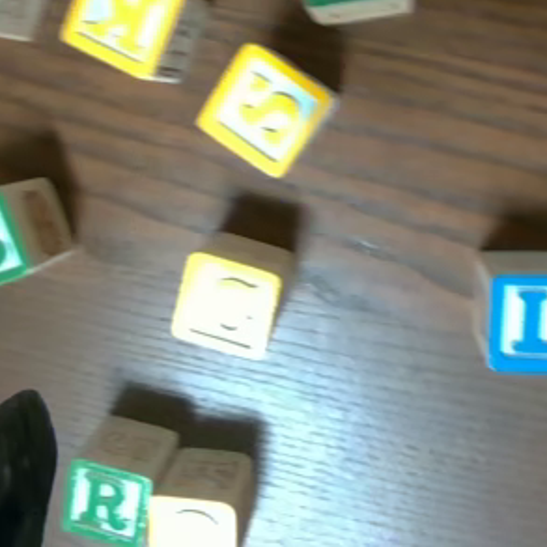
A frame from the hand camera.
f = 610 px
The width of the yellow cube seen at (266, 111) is 31 mm.
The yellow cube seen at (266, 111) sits 179 mm from the camera.
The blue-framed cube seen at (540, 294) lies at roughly 177 mm from the camera.
